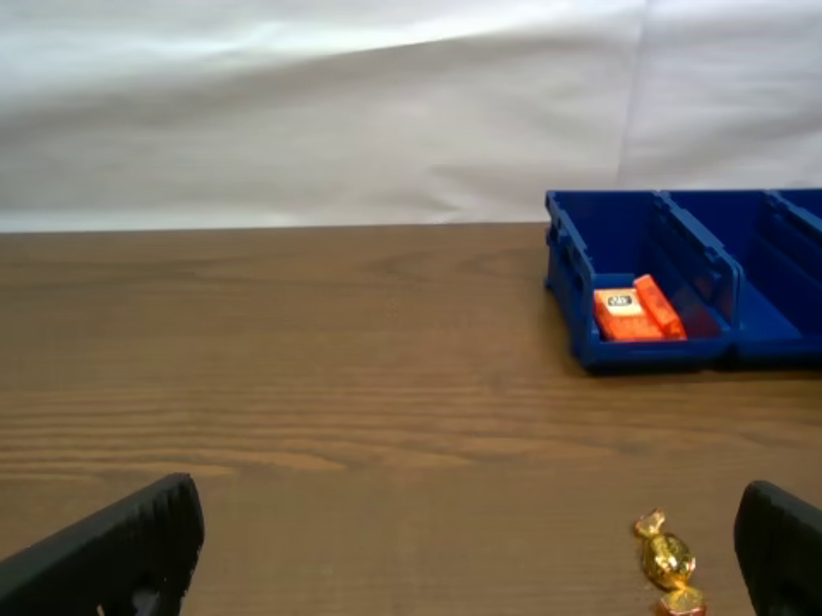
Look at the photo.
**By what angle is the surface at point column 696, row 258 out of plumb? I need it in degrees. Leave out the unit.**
3

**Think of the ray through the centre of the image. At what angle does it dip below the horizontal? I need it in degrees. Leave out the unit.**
32

